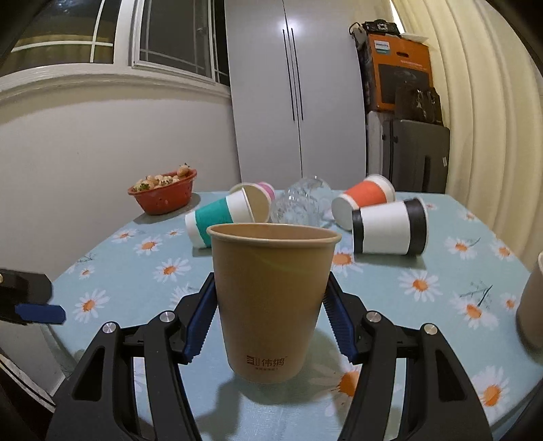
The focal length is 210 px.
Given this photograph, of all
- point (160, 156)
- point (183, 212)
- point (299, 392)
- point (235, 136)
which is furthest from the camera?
point (235, 136)

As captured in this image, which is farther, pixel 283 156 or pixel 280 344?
pixel 283 156

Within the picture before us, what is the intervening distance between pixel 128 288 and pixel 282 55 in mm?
1691

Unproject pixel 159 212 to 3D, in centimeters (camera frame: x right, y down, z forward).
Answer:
(-25.5, -3.0, 43.9)

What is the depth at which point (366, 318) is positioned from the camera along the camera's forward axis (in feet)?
0.24

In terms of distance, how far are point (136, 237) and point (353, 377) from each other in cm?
41.1

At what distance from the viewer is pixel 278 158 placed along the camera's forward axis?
1.58 metres

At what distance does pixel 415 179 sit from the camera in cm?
91.9

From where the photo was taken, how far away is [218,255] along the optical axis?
0.297 ft

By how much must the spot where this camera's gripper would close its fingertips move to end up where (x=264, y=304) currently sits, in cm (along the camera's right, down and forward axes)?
(-0.3, -0.3, -4.6)

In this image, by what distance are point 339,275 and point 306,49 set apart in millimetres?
1649

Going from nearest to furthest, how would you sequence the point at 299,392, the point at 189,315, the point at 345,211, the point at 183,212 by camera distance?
the point at 189,315 < the point at 299,392 < the point at 345,211 < the point at 183,212

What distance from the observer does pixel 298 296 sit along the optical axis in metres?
0.09

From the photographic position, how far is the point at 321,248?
84 mm

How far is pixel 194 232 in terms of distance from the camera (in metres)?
0.27

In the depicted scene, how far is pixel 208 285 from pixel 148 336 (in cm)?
4.6

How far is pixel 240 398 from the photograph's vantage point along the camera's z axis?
0.11 meters

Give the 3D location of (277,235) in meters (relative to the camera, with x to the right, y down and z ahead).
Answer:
(0.006, 0.007, 0.140)

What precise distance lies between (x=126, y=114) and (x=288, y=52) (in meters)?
1.25

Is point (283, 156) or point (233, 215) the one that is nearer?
point (233, 215)

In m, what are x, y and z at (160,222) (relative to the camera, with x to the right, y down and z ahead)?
(-0.236, -0.005, 0.408)

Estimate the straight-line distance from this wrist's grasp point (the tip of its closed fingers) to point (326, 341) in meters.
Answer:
0.07

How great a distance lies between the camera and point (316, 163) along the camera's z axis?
153.0 centimetres

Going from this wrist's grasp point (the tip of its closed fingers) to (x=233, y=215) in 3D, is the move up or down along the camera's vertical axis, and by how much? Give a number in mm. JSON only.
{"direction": "up", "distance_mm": 49}

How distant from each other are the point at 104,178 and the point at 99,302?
0.58 meters

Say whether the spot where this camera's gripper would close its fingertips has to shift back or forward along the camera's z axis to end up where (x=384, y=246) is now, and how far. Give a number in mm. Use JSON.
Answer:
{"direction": "forward", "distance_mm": 84}

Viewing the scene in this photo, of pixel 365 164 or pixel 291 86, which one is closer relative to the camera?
pixel 291 86
